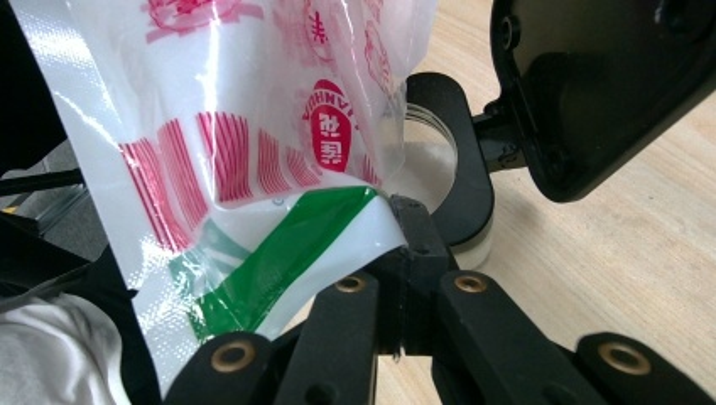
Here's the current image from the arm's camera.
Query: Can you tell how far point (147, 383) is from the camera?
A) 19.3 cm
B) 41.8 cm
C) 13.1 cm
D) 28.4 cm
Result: D) 28.4 cm
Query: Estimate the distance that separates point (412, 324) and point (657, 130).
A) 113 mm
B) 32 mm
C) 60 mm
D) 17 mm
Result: C) 60 mm
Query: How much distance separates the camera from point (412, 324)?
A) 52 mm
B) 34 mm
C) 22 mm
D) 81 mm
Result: D) 81 mm
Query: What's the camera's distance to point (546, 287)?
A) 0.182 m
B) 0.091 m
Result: A) 0.182 m
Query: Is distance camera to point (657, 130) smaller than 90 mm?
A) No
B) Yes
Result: B) Yes
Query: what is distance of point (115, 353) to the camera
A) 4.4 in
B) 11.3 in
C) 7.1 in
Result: B) 11.3 in
